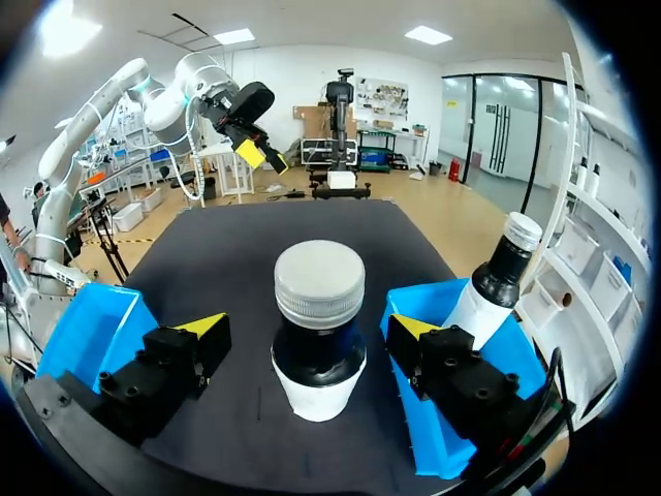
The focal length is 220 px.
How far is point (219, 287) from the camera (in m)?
0.345
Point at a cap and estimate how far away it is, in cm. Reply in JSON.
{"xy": [320, 273], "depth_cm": 8.9}
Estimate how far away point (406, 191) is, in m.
2.931
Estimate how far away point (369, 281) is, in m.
0.366
